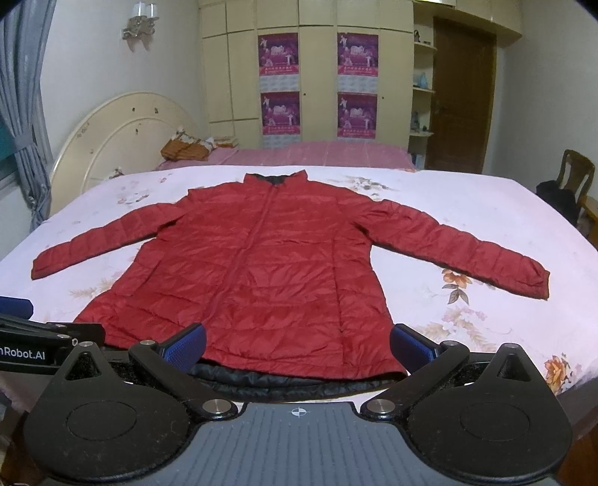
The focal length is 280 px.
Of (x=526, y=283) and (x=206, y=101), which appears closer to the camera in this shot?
(x=526, y=283)

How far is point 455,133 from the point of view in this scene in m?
2.68

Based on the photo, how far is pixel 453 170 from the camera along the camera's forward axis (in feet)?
9.65

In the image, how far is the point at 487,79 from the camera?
7.184 ft

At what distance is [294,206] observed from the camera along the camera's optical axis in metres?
0.62

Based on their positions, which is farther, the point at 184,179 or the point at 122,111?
the point at 122,111

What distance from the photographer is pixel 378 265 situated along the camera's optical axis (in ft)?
1.51

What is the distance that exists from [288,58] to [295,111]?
1.799 feet

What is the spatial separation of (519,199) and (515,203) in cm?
5.7

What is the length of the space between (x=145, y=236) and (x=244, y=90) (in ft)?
7.88

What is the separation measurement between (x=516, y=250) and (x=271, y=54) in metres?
2.61

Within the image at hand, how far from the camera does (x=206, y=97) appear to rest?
2.38 metres

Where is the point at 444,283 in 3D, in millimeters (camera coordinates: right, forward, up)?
(236, 414, -41)

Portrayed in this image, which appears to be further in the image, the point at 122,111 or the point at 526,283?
the point at 122,111

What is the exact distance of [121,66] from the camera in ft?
4.00

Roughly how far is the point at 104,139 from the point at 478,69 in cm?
363.6

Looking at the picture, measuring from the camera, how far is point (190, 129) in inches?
85.68

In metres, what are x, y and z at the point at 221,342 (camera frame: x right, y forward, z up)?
(-0.091, 0.306, -0.097)

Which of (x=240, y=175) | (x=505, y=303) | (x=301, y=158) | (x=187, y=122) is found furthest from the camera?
(x=187, y=122)

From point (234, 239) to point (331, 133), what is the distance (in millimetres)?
2371

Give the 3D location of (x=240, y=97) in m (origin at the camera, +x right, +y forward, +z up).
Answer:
(-0.595, 2.383, 1.590)

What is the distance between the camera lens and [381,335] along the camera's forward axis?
318mm

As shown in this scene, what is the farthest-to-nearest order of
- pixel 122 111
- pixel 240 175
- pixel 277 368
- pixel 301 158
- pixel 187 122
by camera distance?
pixel 187 122 > pixel 301 158 > pixel 122 111 > pixel 240 175 > pixel 277 368
